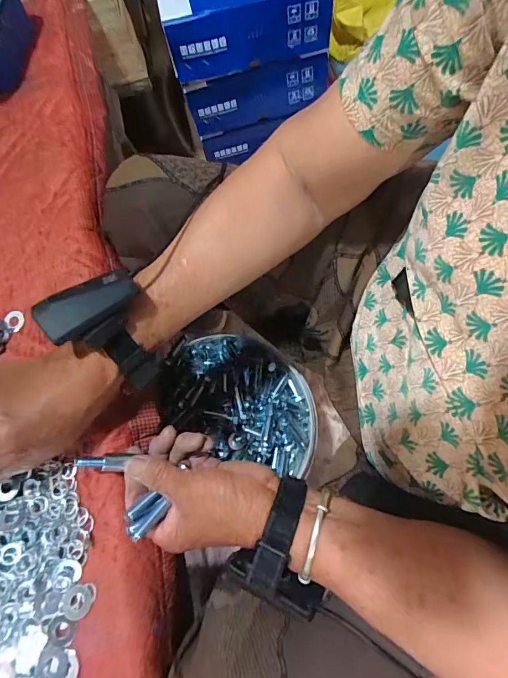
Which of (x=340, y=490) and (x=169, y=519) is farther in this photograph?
(x=340, y=490)

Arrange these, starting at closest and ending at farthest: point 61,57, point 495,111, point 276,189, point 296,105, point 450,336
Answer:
point 495,111, point 450,336, point 276,189, point 61,57, point 296,105

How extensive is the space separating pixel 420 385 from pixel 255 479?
149 mm

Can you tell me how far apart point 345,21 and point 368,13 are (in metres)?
0.098

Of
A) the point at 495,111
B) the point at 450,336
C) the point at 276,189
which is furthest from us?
the point at 276,189

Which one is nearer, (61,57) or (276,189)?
(276,189)

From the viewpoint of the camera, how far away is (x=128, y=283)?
0.292m

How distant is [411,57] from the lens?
0.214 meters

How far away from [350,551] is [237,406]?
0.286 meters

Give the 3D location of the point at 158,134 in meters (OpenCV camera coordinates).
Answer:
(-0.238, -0.512, 0.946)

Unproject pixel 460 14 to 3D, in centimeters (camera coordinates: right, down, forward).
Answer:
(10.7, -16.9, 18.8)

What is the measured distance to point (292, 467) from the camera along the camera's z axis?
57.4 centimetres

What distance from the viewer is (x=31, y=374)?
0.310 m

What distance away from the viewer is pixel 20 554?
1.099 feet

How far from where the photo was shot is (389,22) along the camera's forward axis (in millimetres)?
223

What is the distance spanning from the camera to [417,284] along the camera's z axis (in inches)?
11.93

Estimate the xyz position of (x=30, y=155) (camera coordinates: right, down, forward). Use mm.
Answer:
(-258, -213, 441)

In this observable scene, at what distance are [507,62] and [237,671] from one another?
0.410 meters

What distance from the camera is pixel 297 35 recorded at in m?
0.658

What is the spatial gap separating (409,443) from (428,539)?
6.5 cm

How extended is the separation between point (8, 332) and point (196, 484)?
0.773 feet

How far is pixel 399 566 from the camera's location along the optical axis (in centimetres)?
28.9
